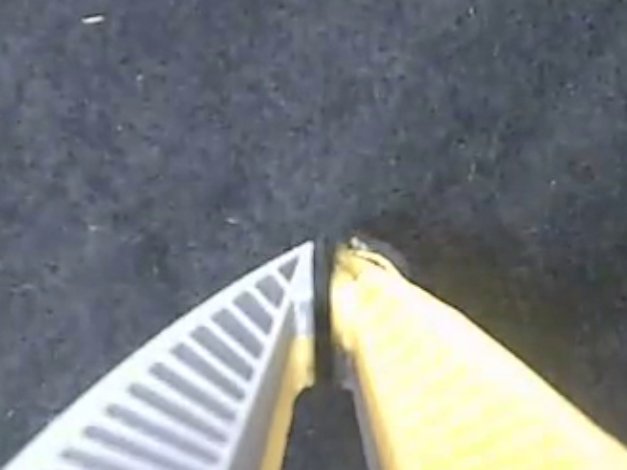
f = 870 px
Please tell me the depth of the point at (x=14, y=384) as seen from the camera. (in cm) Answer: about 14.2 centimetres
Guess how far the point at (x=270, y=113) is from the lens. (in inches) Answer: about 5.1 inches
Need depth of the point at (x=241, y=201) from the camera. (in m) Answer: about 0.132 metres
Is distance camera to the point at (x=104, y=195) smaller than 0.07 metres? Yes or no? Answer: no
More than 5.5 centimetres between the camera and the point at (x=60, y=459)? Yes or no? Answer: yes
